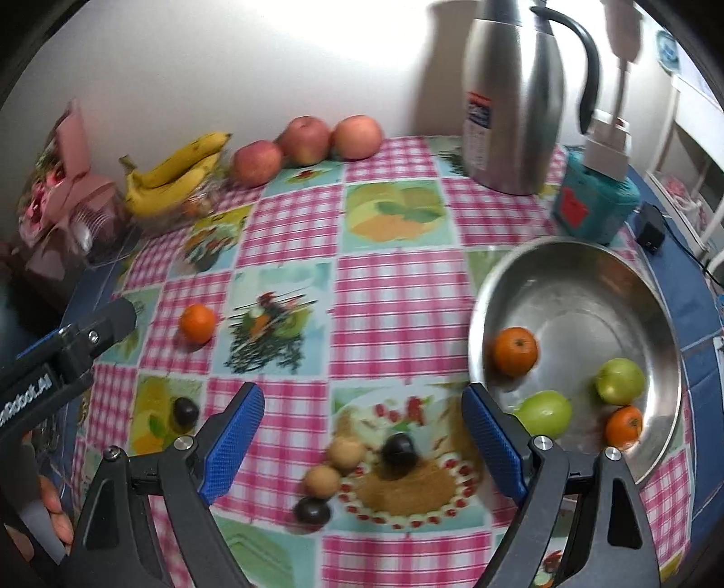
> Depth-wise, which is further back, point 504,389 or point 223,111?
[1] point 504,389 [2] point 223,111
2
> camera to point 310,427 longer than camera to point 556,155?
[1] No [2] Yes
1
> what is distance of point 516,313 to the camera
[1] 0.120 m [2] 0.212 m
2
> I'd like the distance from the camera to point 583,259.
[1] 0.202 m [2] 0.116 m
1
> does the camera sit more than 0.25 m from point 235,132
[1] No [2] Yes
2
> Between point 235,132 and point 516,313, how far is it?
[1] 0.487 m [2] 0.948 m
1
